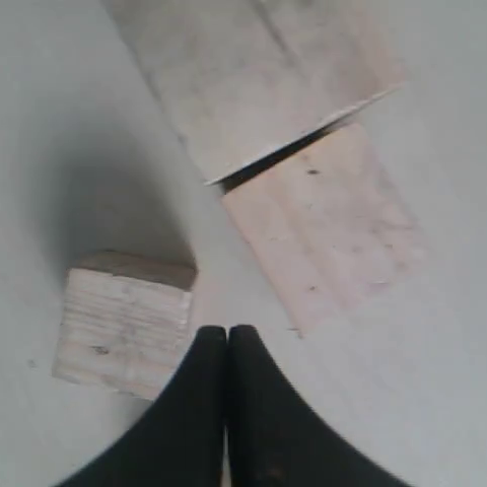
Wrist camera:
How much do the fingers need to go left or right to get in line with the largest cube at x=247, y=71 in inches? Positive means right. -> 0.3
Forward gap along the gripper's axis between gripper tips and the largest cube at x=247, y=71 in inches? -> 2.9
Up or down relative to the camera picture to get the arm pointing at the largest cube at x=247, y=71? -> up
